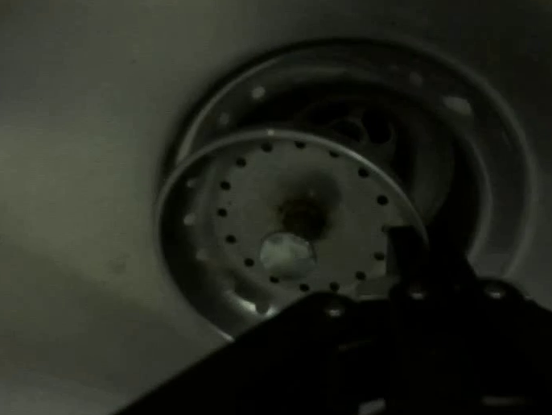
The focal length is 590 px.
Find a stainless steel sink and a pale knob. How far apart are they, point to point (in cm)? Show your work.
Stainless steel sink: pixel (34, 152), depth ~ 18.5 cm
Pale knob: pixel (288, 257), depth ~ 17.6 cm
Difference in the image plane ~ 8.6 cm
Depth difference = 18.5 - 17.6 = 0.9 cm
Distance = sqrt(difference in the image plane**2 + depth difference**2) = sqrt(8.6**2 + 0.9**2) = 8.6 cm
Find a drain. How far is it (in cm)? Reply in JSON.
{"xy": [510, 159], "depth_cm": 17.9}
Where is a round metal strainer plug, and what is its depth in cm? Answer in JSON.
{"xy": [307, 184], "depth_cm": 16.8}
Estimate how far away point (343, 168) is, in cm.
16.3
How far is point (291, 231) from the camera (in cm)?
17.2
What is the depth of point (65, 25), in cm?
16.8
